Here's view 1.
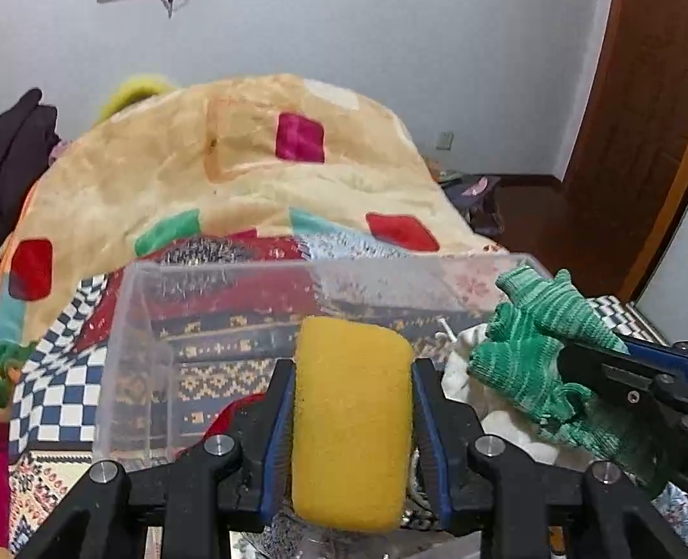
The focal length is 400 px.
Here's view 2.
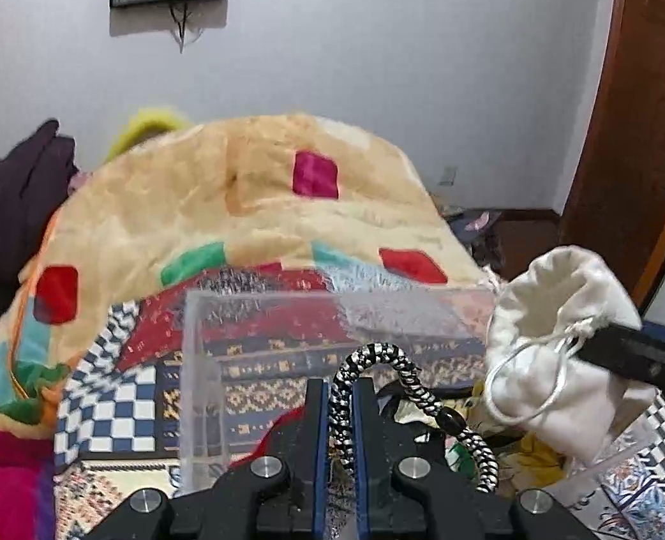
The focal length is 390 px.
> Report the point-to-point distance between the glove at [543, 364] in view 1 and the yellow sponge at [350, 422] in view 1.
3.3 inches
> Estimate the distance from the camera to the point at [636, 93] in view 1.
54.9 inches
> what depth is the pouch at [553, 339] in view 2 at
5.3 inches
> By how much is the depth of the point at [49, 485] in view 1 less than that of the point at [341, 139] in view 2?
23.1 inches
